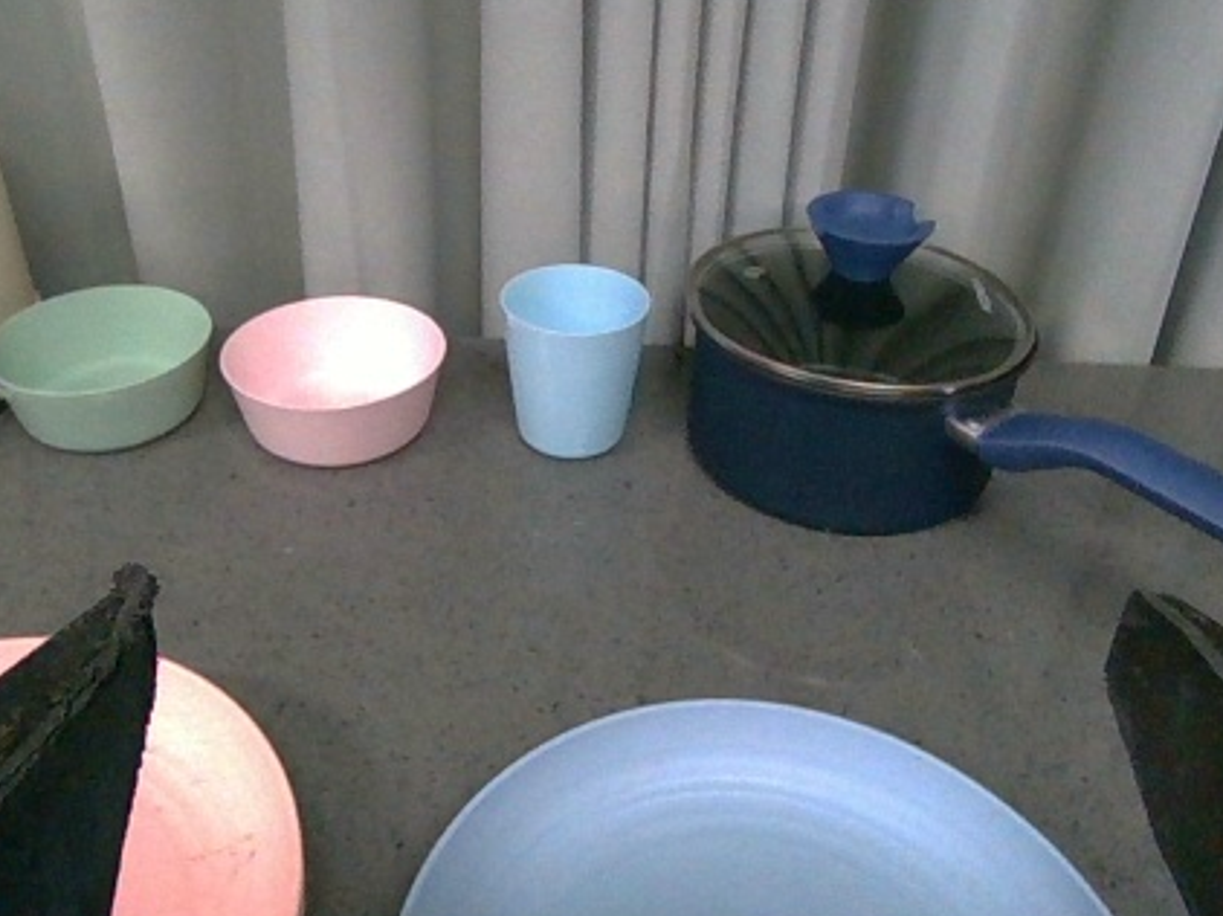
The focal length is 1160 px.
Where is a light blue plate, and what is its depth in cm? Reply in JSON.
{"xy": [760, 888], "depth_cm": 37.9}
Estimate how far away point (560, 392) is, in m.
0.573
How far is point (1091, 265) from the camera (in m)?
0.674
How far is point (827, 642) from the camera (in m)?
0.484
